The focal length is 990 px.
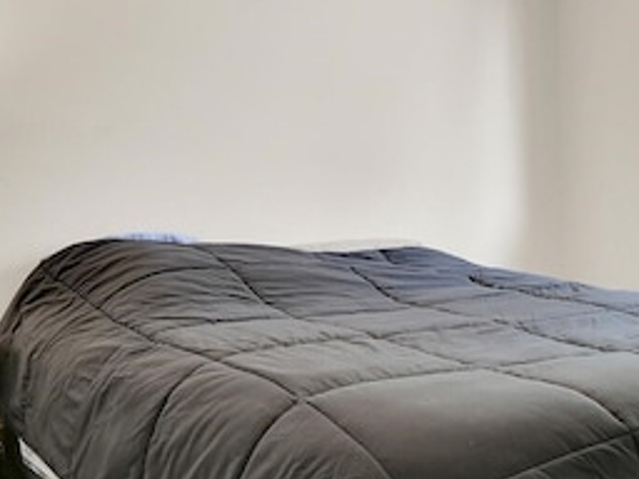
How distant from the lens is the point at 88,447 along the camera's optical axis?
211 centimetres

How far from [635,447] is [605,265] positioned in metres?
2.69

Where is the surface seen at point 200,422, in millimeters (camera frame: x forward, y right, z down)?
(1722, -193, 306)

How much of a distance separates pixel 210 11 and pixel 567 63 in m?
1.64

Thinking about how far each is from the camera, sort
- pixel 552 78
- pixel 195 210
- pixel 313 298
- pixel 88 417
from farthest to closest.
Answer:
1. pixel 552 78
2. pixel 195 210
3. pixel 313 298
4. pixel 88 417

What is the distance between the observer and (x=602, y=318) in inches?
89.6

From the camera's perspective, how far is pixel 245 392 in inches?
66.9

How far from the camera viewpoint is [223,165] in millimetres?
3447

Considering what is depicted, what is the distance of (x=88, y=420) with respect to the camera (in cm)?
216

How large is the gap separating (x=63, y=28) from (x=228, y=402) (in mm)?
1859

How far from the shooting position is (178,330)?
2280mm

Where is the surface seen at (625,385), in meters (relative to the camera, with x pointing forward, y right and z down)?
(1.60, 0.50, 0.24)

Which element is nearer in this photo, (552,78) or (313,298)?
(313,298)

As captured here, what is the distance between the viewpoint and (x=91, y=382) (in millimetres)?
2208

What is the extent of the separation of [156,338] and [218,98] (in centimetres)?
137

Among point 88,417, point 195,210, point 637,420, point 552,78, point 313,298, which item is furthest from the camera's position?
point 552,78

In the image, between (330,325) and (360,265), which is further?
(360,265)

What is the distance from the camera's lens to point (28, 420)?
8.29 feet

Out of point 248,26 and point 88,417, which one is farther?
point 248,26

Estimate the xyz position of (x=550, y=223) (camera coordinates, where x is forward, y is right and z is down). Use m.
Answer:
(4.26, 1.01, -0.07)

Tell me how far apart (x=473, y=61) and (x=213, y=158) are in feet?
4.01

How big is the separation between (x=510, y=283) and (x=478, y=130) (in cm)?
122

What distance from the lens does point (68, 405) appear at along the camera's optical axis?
7.47 feet
